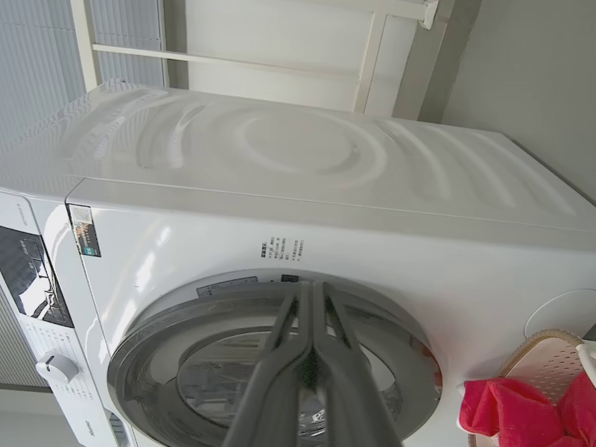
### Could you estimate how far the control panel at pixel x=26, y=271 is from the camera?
about 18 inches

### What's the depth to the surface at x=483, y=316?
about 19 inches

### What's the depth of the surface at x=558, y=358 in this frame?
about 19 inches

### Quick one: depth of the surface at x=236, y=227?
about 16 inches

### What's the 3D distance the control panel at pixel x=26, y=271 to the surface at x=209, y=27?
about 38 inches

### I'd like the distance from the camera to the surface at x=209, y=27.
about 46 inches

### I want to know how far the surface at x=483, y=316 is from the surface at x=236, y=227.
about 14 inches

